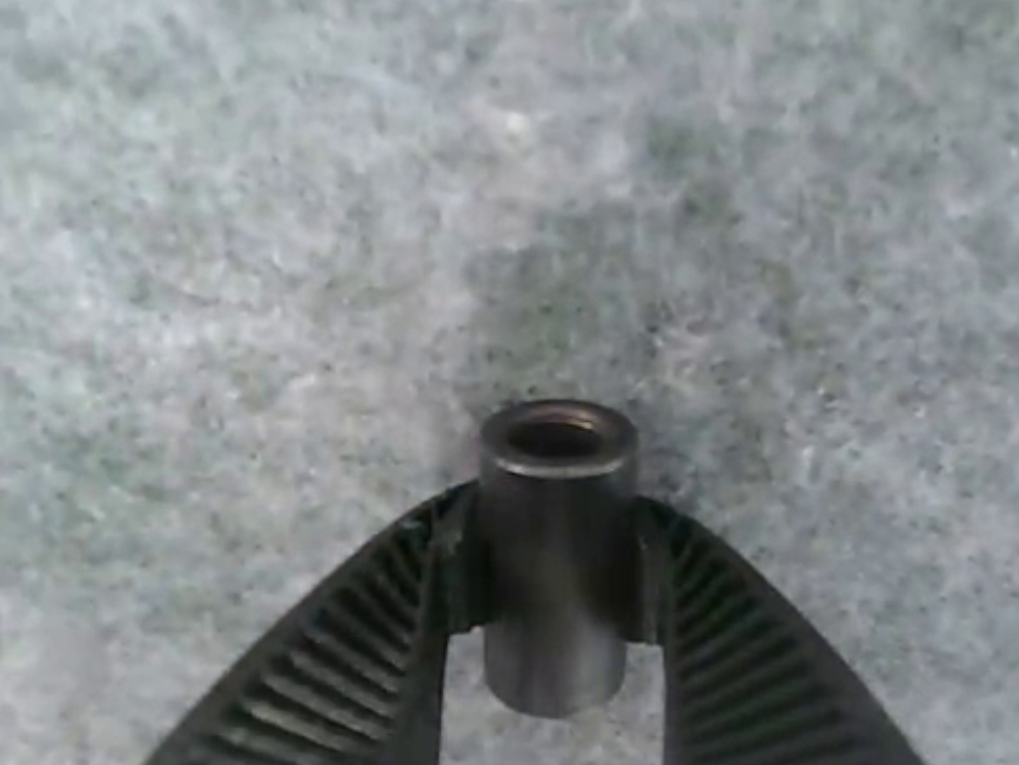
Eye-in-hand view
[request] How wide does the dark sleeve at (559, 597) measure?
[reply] 1.9 centimeters.
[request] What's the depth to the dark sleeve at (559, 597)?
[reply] 10.9 centimeters.
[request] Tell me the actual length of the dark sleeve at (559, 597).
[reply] 3.8 centimeters.
